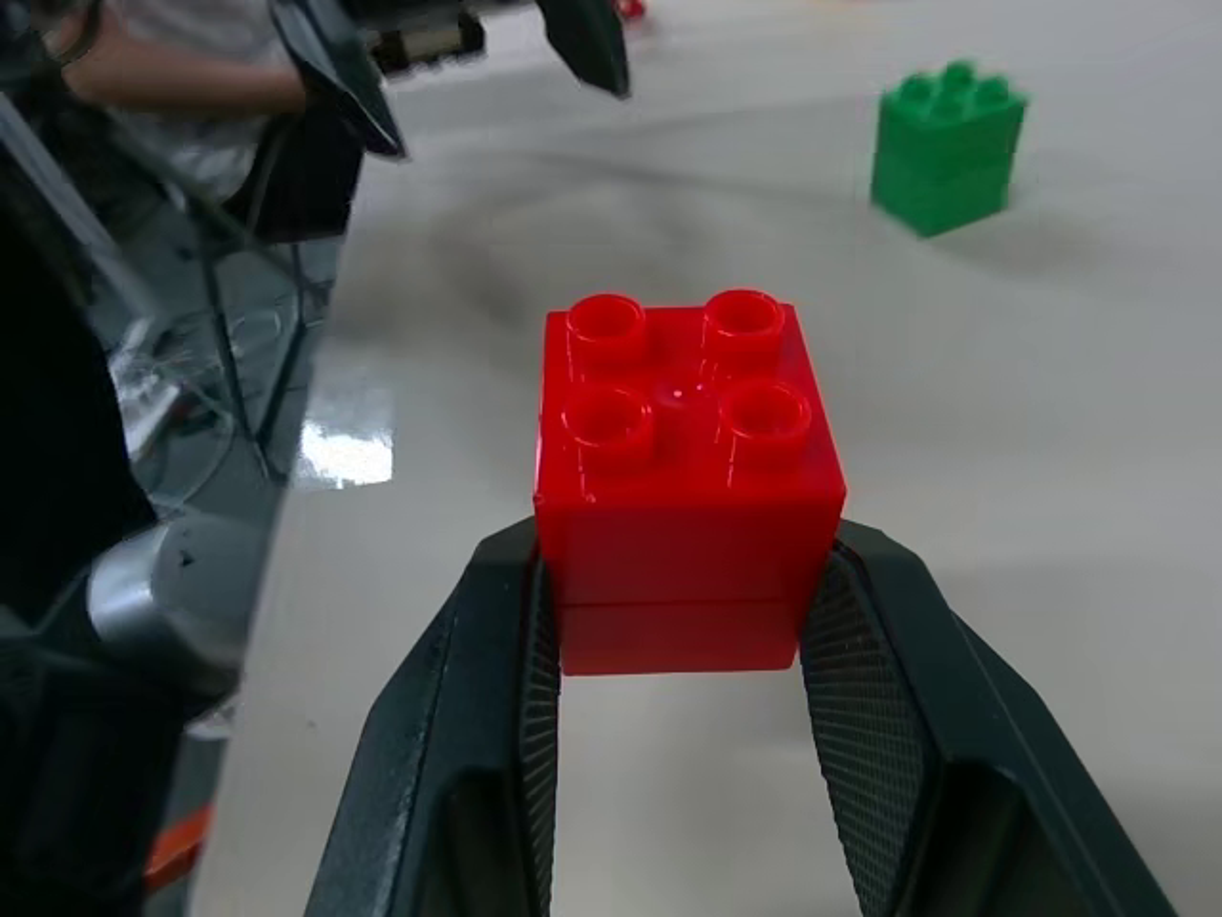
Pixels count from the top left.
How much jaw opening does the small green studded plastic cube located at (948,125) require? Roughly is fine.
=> Probably around 4 cm.
